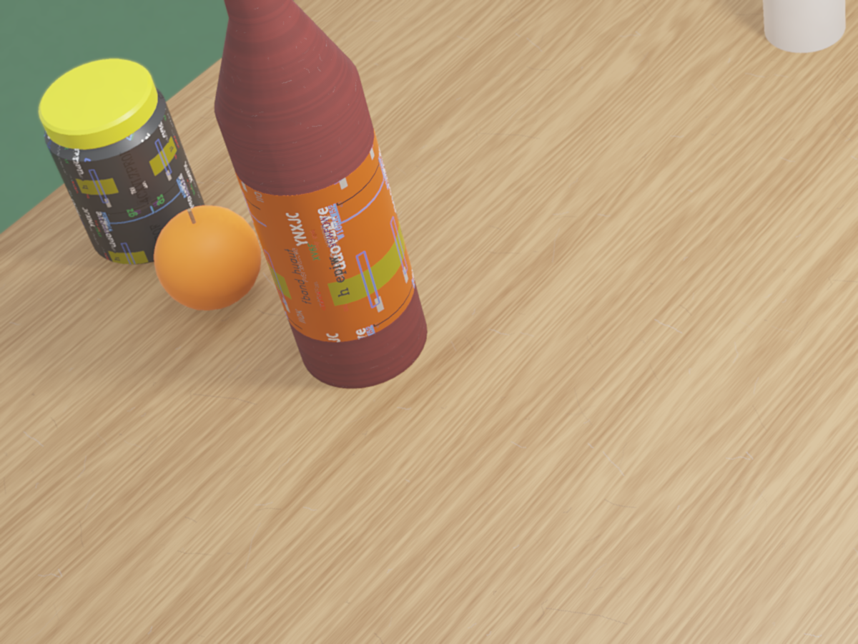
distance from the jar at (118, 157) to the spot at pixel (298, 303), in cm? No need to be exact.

Roughly 17 cm in a straight line.

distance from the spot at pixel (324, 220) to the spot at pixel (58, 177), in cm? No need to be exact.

Roughly 185 cm in a straight line.

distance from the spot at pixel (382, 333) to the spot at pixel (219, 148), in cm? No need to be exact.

Roughly 26 cm in a straight line.

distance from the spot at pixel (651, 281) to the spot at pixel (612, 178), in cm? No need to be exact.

Roughly 10 cm in a straight line.

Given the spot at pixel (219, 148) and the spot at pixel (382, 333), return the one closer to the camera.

The nearer one is the spot at pixel (382, 333).

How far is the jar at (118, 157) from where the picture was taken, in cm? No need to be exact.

I'd estimate 99 cm.

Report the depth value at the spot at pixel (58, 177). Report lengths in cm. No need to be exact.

It's 262 cm away.

